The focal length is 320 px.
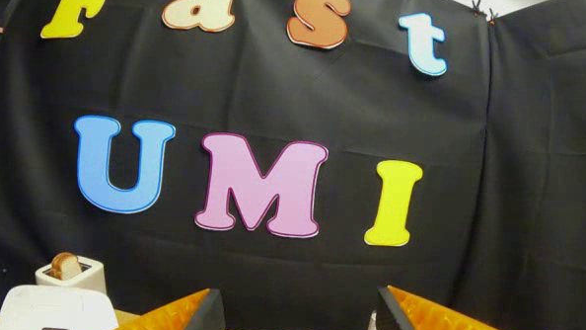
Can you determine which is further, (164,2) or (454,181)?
(454,181)

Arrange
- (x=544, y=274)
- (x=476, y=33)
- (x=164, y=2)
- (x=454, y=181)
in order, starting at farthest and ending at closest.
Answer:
(x=476, y=33)
(x=454, y=181)
(x=164, y=2)
(x=544, y=274)

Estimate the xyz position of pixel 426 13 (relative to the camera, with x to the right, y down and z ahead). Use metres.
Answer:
(0.549, -0.701, 1.082)

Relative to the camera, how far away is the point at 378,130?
96.4 centimetres

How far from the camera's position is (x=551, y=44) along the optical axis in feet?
2.718

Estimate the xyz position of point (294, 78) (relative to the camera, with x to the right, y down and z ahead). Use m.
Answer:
(0.004, -0.297, 0.932)

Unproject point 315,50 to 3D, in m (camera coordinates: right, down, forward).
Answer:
(0.070, -0.413, 0.955)

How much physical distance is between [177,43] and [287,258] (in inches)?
31.83

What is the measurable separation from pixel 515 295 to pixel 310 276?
669 mm

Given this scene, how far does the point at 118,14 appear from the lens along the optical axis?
0.794 metres

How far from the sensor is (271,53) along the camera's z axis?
3.020ft

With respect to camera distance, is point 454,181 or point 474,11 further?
point 474,11

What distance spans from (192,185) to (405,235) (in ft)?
2.240

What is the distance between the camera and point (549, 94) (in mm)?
821

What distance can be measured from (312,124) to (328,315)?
680mm

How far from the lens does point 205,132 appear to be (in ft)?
2.888

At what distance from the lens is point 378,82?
0.986 m

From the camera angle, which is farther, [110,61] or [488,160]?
[488,160]

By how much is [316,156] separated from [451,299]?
78.3 cm

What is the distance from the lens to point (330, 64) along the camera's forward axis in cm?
96.3

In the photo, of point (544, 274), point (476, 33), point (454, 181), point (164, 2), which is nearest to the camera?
point (544, 274)

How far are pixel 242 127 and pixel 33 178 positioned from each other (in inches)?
27.26

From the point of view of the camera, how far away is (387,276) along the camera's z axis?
0.934 m
